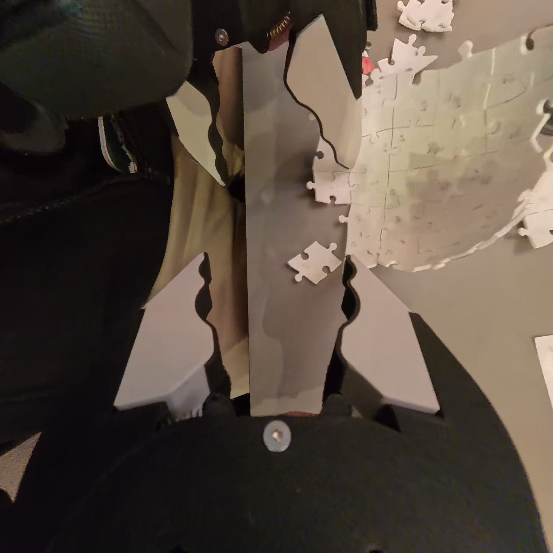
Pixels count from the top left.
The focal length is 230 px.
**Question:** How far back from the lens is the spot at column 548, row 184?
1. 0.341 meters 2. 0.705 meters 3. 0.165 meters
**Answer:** 3

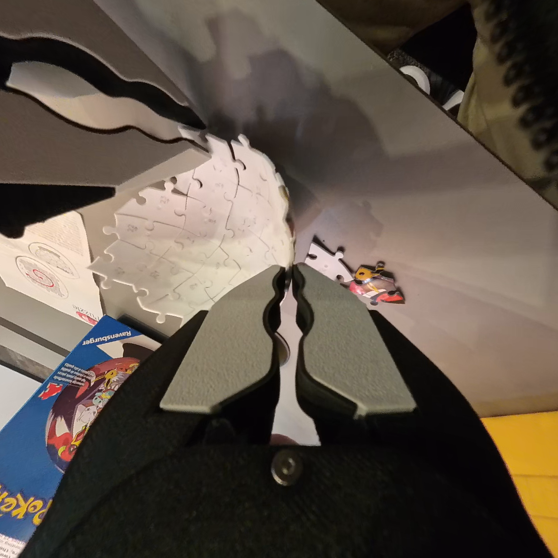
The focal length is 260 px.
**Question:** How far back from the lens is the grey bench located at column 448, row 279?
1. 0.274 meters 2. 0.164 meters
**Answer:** 2

